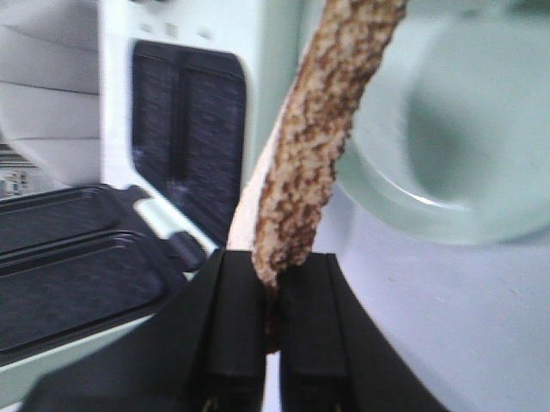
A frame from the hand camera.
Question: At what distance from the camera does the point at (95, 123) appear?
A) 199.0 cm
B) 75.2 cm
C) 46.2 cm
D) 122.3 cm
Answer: D

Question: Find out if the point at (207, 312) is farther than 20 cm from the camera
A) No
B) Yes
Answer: A

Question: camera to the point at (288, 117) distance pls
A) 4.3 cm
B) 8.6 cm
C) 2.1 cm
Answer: B

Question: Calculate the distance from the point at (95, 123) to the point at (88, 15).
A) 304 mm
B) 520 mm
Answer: A

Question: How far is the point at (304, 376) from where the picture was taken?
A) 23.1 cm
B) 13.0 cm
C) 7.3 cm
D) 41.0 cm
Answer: C

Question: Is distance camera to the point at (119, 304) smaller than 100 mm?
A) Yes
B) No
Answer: B

